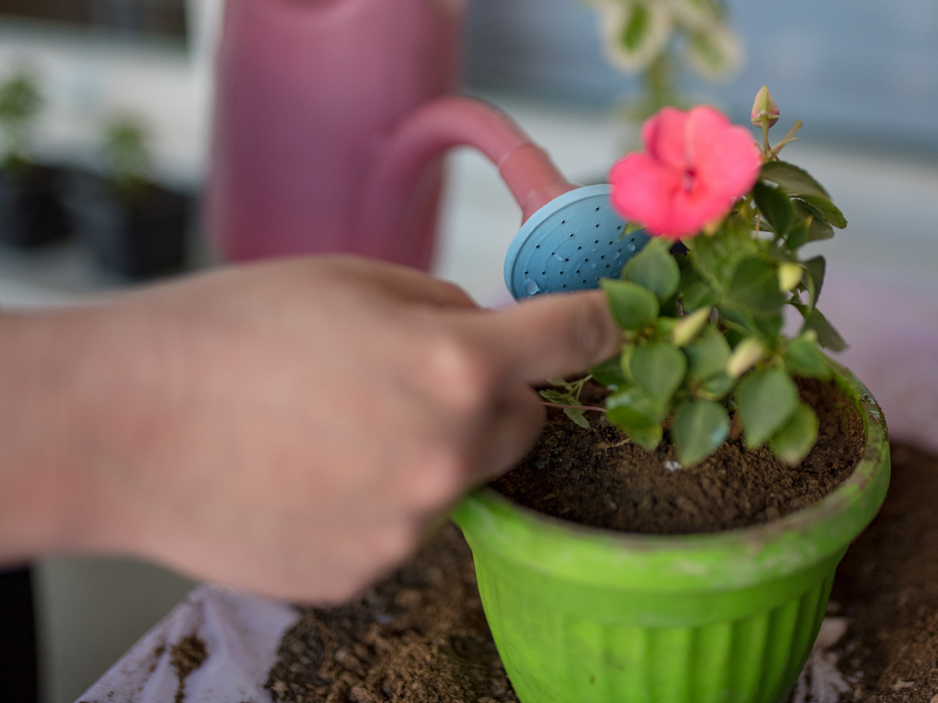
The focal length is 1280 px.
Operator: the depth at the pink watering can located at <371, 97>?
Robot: Its depth is about 68.7cm.
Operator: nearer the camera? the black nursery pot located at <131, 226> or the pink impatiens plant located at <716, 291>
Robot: It looks like the pink impatiens plant is nearer.
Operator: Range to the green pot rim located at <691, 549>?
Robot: 39.6cm, roughly.
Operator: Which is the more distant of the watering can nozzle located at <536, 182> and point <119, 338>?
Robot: The watering can nozzle located at <536, 182>, by depth.
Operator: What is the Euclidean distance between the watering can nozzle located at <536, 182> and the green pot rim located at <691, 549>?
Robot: ~17.5cm
